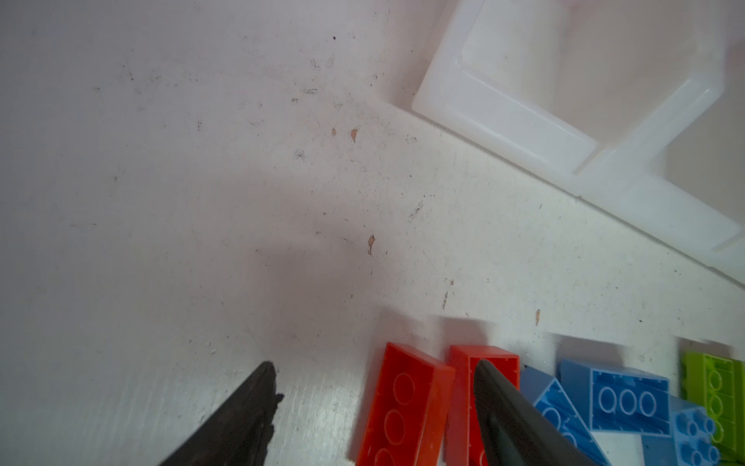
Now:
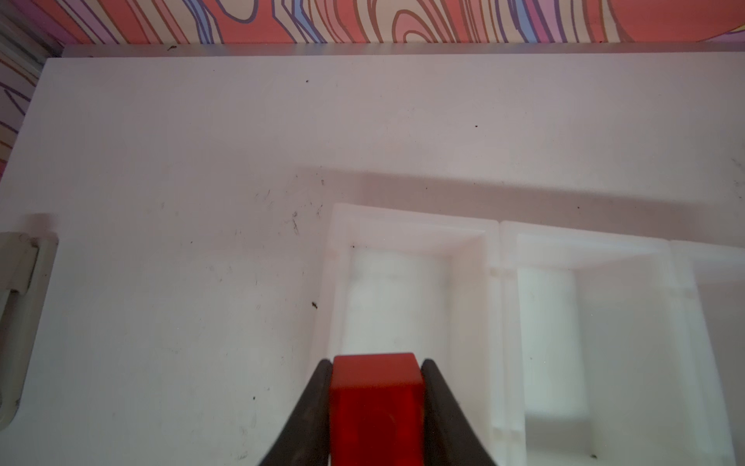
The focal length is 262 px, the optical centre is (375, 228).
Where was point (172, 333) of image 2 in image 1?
out of view
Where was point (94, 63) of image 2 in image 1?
out of view
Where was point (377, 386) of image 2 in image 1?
moved
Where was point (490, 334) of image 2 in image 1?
out of view
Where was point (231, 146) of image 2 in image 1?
out of view
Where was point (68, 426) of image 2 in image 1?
out of view
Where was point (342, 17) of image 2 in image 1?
out of view
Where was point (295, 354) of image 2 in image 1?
[392, 17]
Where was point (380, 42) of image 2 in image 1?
out of view
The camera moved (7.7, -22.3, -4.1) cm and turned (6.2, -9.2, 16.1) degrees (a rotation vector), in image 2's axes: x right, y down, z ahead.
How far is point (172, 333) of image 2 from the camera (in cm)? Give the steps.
In image 1: out of view, so can't triangulate
Depth by eye ≈ 23.6 cm
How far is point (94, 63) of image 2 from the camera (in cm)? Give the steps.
In image 1: out of view, so can't triangulate
Depth by eye ≈ 31.6 cm
